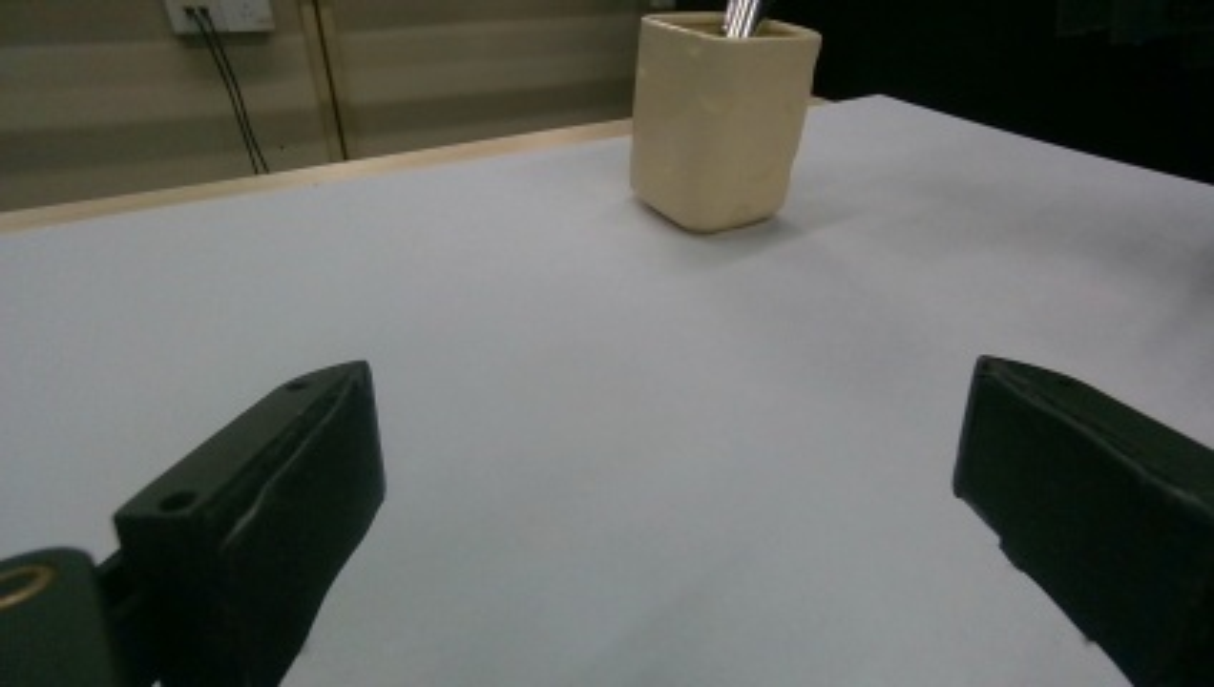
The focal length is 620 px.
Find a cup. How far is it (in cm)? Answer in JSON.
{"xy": [722, 118], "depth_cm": 32.6}
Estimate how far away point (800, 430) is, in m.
0.239
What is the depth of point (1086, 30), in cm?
36.4
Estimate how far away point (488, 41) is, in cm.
153.3
